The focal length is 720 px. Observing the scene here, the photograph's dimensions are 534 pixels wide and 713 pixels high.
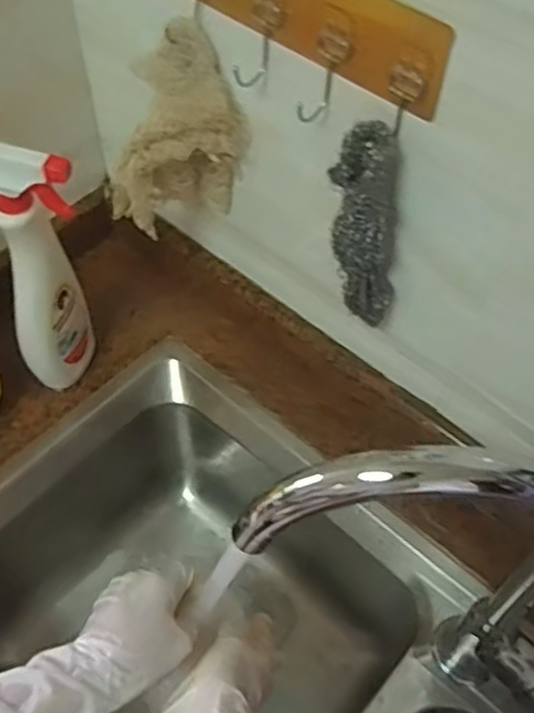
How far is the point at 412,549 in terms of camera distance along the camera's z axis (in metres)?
0.67

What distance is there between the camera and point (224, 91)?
58.7 cm

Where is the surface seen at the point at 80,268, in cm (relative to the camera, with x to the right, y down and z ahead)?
(-22.1, -10.4, 85.8)

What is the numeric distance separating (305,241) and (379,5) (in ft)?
0.97

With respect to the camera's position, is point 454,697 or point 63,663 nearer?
point 63,663

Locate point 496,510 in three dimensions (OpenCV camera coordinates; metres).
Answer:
(0.211, 0.142, 0.665)

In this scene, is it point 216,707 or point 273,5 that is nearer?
point 216,707

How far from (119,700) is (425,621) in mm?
300

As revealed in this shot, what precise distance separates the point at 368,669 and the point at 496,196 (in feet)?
1.71

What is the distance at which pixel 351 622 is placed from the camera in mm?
846

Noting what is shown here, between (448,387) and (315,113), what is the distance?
26.8 centimetres

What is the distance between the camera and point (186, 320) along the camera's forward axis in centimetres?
79.3

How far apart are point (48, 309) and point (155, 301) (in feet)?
0.53

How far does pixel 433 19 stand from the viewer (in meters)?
0.44

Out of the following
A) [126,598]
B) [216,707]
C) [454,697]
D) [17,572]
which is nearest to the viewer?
[216,707]

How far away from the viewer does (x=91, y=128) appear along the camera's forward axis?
30.68 inches

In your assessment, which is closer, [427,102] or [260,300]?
[427,102]

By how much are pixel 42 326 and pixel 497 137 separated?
16.65 inches

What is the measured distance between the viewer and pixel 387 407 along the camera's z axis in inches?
27.00

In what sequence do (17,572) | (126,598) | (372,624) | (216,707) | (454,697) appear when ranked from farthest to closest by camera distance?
(372,624), (17,572), (454,697), (126,598), (216,707)

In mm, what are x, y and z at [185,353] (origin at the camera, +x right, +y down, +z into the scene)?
(-88, -3, 774)

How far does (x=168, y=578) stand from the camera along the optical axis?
0.51 metres

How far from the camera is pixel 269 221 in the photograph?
0.74m
